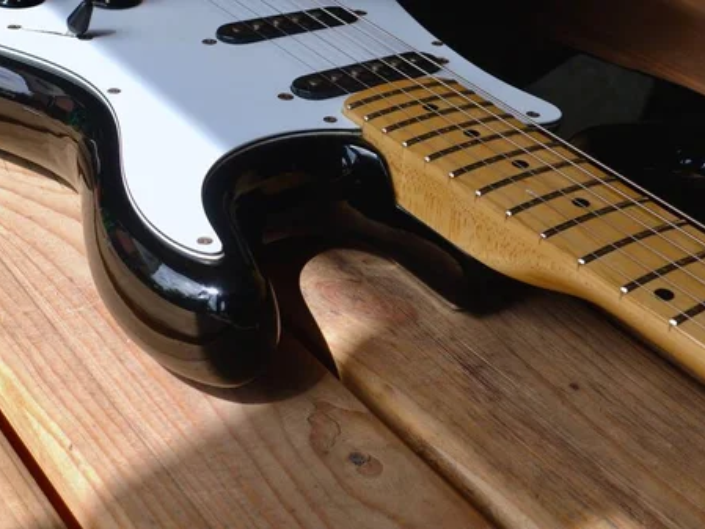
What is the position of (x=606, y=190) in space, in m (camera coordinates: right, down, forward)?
(0.14, -0.04, 0.62)

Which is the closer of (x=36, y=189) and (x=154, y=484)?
(x=154, y=484)

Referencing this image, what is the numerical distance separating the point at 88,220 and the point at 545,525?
0.31 meters

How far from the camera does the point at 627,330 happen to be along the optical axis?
0.70 m

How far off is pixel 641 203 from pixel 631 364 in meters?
0.11

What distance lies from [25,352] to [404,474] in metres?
0.23

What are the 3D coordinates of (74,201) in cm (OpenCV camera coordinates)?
(-19, -4, 79)

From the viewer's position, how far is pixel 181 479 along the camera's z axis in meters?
0.59

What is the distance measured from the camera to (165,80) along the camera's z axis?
750 mm

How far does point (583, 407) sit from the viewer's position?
0.64 m

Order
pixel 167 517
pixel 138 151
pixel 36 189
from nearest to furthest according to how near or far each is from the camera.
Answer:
1. pixel 167 517
2. pixel 138 151
3. pixel 36 189

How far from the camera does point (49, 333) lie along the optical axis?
0.68 metres

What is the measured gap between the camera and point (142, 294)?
61cm

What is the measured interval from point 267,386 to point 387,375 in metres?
0.07

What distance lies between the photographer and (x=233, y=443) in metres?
0.61

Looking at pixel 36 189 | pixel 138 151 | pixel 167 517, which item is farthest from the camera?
pixel 36 189

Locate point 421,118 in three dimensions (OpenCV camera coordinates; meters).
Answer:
(0.04, -0.09, 0.69)

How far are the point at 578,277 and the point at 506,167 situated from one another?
110 mm

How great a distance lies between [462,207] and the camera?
62cm

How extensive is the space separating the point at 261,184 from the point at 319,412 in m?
0.14

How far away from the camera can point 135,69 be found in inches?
29.9

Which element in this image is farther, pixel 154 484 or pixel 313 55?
pixel 313 55
